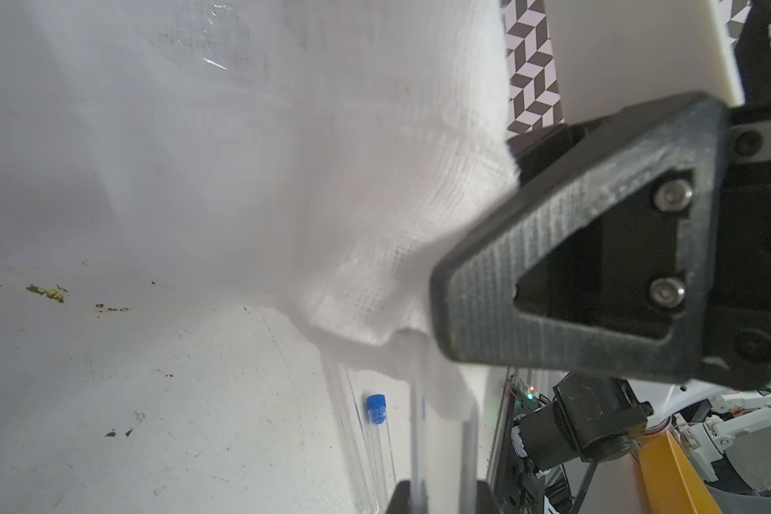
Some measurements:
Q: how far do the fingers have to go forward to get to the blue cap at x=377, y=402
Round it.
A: 17 cm.
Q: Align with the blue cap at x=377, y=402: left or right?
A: Left.
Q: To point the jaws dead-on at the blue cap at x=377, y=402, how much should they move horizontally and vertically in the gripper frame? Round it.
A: Left: 4 cm, down: 14 cm.
